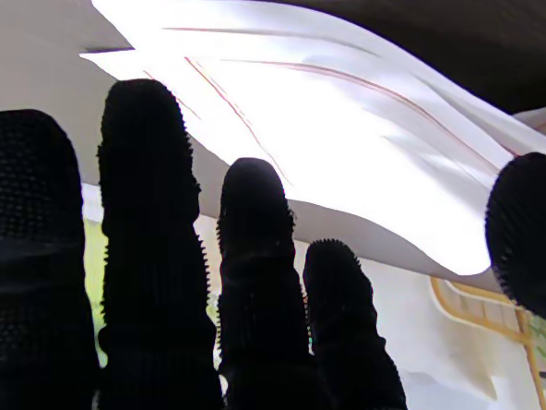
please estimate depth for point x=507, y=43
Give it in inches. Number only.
4.8

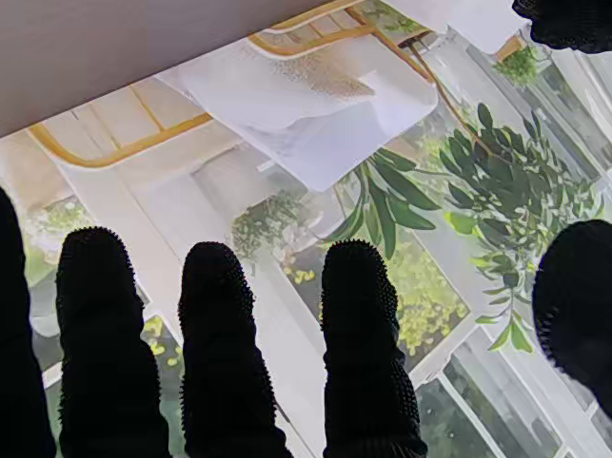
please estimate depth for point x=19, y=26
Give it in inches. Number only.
12.0

